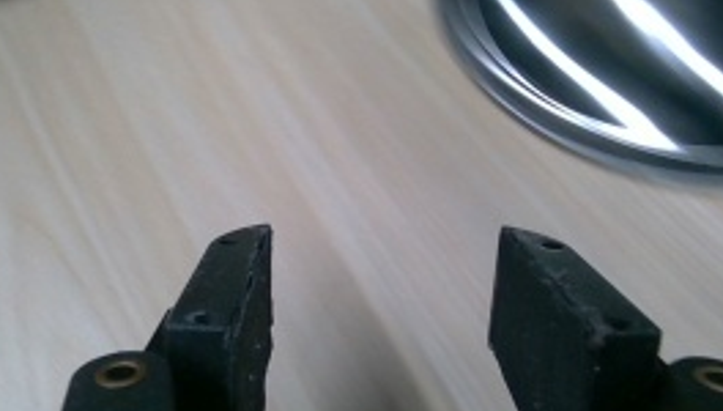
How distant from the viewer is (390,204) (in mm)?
155

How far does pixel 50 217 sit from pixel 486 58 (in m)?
0.130

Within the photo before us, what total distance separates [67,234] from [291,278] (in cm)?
6.3

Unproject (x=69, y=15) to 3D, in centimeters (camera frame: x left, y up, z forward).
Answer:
(9.9, 6.4, 19.7)

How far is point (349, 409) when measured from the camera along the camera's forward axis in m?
0.129

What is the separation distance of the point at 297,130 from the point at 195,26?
5.6cm

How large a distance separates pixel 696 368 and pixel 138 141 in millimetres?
147

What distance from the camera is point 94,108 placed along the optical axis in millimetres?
176

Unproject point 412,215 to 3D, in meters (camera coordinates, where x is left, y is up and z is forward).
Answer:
(-0.013, -0.003, 0.153)

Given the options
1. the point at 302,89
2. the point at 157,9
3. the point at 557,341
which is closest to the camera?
the point at 557,341

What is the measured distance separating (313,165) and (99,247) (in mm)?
60

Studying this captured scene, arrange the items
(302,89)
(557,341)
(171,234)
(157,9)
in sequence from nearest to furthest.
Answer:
(557,341)
(171,234)
(302,89)
(157,9)

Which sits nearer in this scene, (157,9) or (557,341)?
(557,341)

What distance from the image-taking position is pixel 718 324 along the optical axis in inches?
5.38

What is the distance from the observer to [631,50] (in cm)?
17.3

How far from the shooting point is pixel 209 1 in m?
0.197

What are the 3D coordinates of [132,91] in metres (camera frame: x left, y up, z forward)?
(0.070, 0.035, 0.179)

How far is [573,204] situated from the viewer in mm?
154

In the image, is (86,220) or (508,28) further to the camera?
(508,28)

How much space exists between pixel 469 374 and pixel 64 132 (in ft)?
0.433

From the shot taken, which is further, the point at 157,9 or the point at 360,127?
the point at 157,9

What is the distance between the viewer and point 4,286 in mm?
146

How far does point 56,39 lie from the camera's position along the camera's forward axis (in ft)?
0.628
